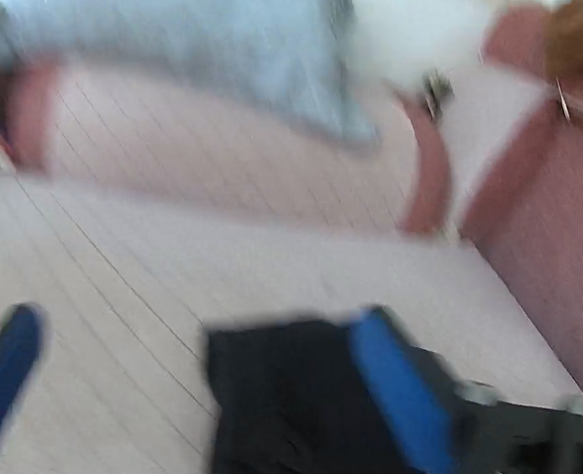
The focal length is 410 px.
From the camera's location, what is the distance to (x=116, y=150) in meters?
0.581

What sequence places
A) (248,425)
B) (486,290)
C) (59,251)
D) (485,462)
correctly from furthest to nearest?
(486,290) → (59,251) → (248,425) → (485,462)

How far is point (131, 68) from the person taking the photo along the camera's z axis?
0.569 metres

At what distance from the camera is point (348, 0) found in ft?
2.607

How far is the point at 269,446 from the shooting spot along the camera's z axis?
0.265 metres

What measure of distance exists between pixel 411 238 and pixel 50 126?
669mm

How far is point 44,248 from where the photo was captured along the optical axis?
0.412m

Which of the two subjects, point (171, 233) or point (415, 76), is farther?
point (415, 76)

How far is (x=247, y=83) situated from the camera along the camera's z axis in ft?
1.929

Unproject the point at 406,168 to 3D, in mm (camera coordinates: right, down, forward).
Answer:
(215, -120, 724)

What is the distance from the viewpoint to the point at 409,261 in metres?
0.667

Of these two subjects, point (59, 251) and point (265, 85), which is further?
point (265, 85)

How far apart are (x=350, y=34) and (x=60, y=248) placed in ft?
2.517

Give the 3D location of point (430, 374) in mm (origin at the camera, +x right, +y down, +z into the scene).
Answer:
(34, 32, 87)

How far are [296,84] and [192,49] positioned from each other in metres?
0.167

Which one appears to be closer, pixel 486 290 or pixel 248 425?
pixel 248 425

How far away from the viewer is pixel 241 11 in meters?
0.548

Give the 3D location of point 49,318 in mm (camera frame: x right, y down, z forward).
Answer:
(-229, 86, 337)

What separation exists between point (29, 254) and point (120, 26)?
1.204 feet

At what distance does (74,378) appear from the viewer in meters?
0.299

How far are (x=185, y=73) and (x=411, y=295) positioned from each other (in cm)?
47.9

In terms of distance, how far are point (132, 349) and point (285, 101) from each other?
42.7 cm

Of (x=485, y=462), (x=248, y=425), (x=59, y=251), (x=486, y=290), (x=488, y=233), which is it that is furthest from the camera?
(x=488, y=233)
